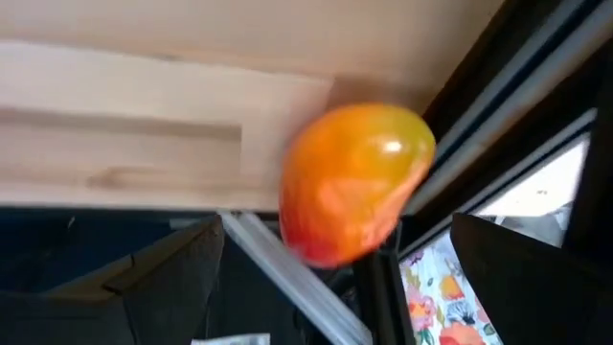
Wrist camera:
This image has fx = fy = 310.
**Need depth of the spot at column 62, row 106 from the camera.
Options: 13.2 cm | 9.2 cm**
13.2 cm

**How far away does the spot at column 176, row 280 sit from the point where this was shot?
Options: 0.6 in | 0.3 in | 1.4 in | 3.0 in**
3.0 in

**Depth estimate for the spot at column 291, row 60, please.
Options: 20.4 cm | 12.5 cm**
12.5 cm

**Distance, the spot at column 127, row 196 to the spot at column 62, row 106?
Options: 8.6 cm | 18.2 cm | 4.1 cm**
8.6 cm

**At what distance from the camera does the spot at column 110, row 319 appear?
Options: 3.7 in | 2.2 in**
2.2 in

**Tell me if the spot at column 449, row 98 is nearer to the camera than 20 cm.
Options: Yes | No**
Yes

